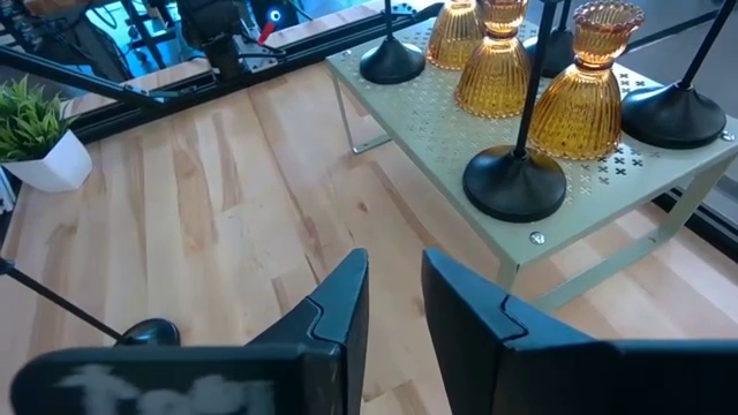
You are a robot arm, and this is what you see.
Looking at the image, the black candle holder at column 393, row 62 is positioned relative to the thin black stem holder at column 155, row 332 in this vertical direction: up.
The horizontal direction the thin black stem holder at column 155, row 332 must move in the image to reach the black candle holder at column 393, row 62 is right.
best vertical move in the frame to get away from the stand at column 675, row 120: down
